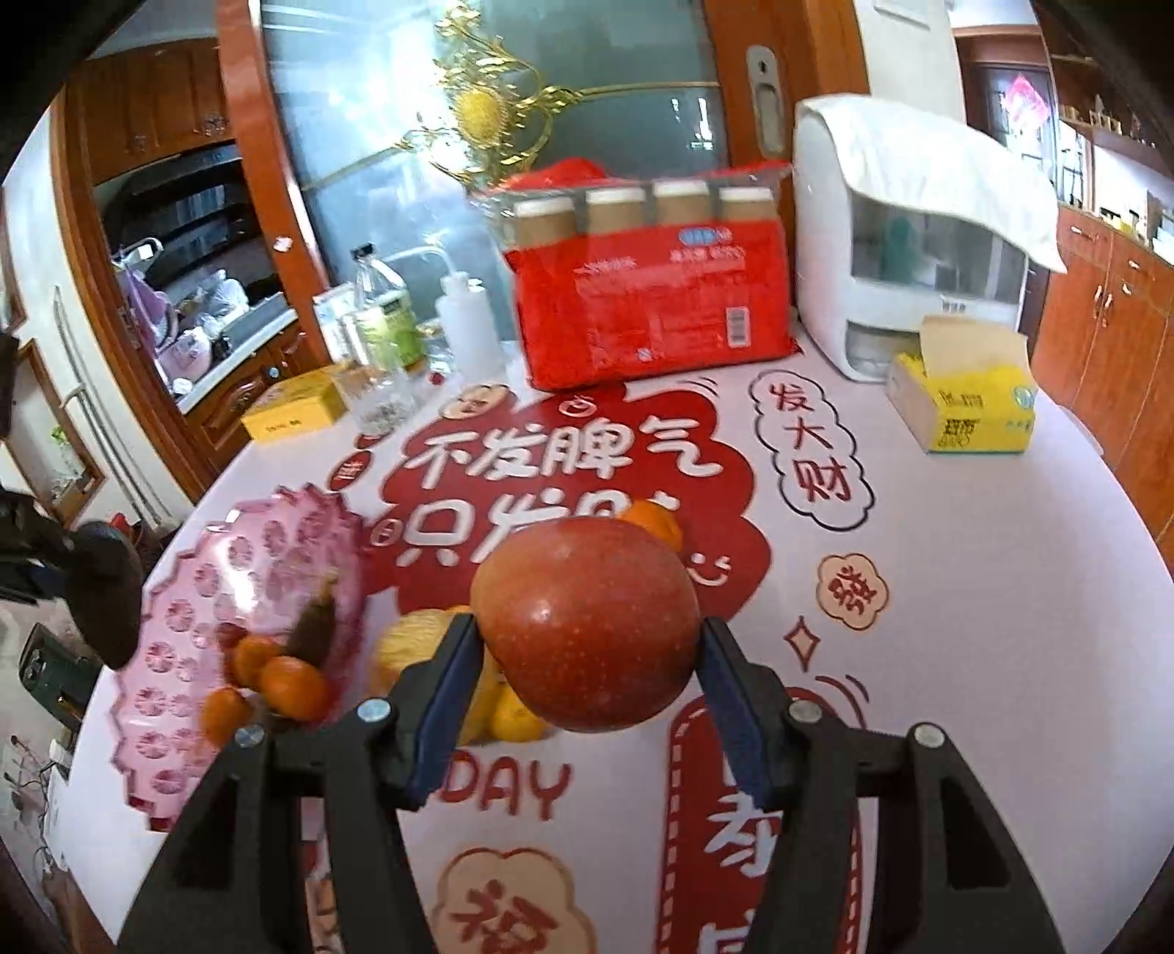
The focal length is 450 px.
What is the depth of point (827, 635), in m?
0.22
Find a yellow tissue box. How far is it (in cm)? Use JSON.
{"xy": [960, 415], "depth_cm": 27.2}
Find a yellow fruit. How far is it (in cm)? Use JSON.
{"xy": [511, 723], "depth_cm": 19.2}
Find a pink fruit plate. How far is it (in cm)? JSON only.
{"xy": [254, 568], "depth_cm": 29.6}
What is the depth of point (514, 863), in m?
0.16
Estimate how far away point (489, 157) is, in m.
0.44
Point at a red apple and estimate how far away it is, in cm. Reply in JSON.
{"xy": [585, 607], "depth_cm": 9.8}
